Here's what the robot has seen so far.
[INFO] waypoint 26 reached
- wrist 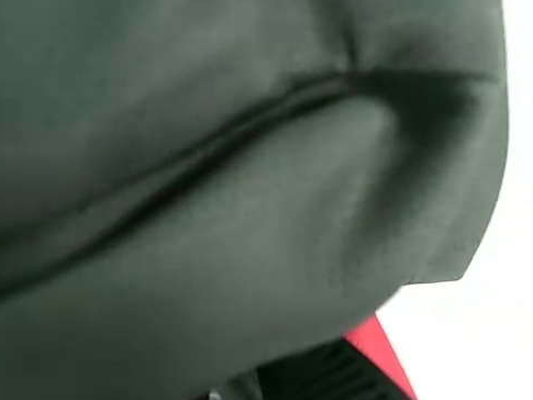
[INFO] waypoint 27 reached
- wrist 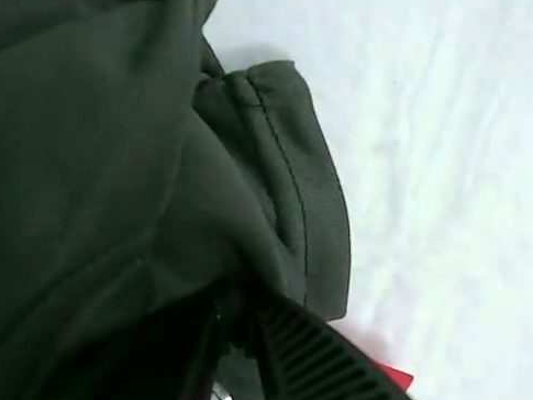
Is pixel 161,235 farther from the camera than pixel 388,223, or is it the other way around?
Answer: pixel 388,223
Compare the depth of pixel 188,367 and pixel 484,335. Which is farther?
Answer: pixel 484,335
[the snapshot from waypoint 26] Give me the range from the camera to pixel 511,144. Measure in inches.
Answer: roughly 4.5 inches
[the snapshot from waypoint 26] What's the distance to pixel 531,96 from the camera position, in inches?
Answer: roughly 4.3 inches
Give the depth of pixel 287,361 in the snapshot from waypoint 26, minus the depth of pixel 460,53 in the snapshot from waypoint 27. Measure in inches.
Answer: -1.8 inches
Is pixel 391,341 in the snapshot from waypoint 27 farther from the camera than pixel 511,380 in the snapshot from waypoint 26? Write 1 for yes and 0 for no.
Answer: 1
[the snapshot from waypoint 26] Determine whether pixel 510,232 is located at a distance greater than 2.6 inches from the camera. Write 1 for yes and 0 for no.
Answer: 1
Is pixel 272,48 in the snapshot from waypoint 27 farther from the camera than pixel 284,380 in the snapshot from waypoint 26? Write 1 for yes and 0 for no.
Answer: 1
